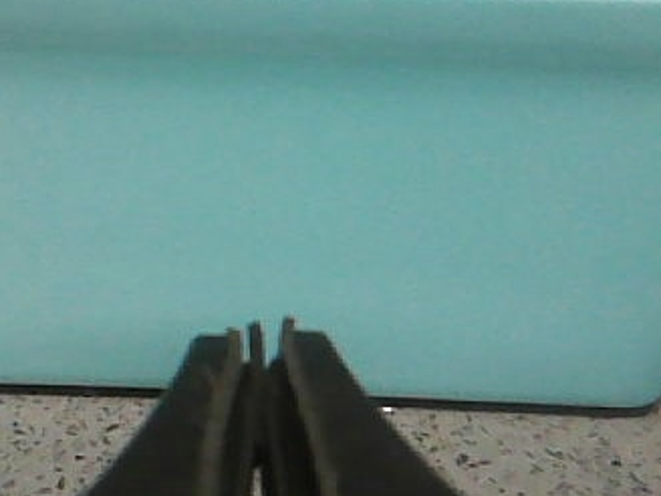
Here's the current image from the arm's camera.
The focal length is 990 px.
### How far off is the spot at (x=393, y=462) from whoever took this picture (millimeters)? Answer in JSON.
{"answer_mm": 89}

### I'm wondering how far the spot at (x=89, y=51) is from the spot at (x=393, y=462). Measure in millimeters. Answer in JSON.
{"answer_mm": 119}

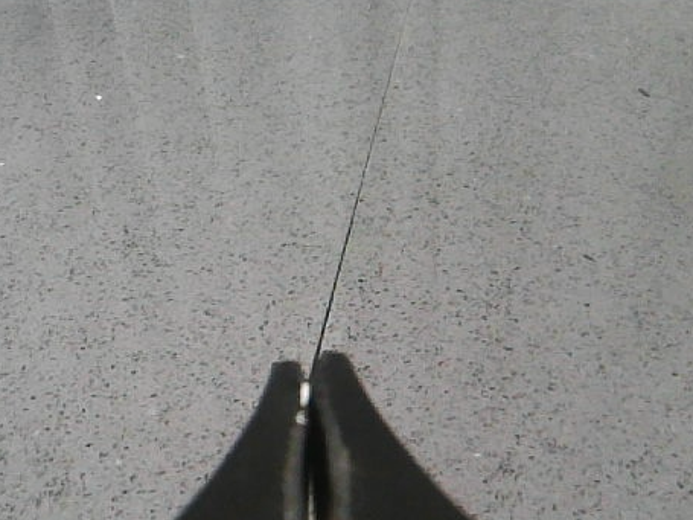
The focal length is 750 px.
### How far off is the spot at (x=47, y=64) from whoever took this picture (millimeters)? Answer in JSON.
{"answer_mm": 523}

### I'm wondering how far the spot at (x=424, y=395) is from the spot at (x=683, y=282). Measure in millimeters. Answer in JSON.
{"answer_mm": 148}

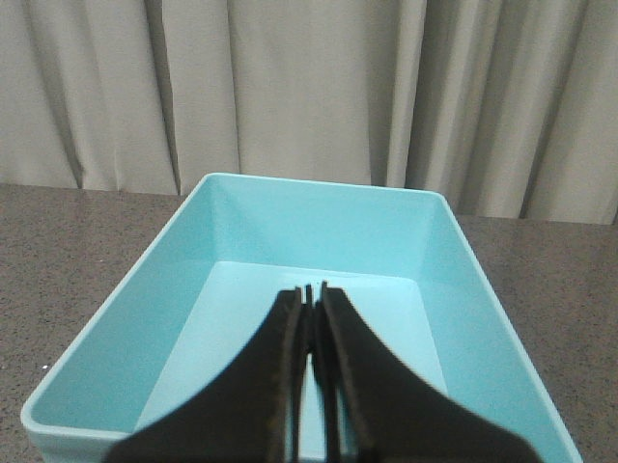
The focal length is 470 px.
### How far off is the spot at (x=475, y=122) from whoever took this picture (millimeters)? Answer in JSON.
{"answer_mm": 672}

### I'm wondering how far the spot at (x=399, y=155) is from the spot at (x=475, y=122). Measure in millimeters. Answer in JSON.
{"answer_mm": 122}

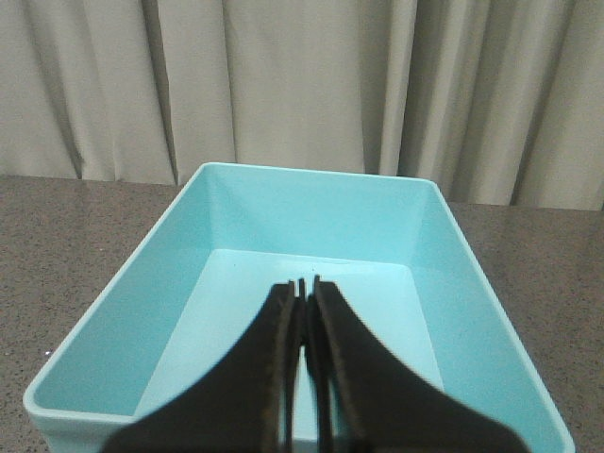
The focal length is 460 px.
### How far off is the spot at (x=374, y=33) from whoever took this picture (millimeters)? Answer in JSON.
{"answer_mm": 611}

### I'm wondering how far the spot at (x=96, y=439) is from the spot at (x=134, y=327). Measure in millimeters. Answer in JSON.
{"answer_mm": 112}

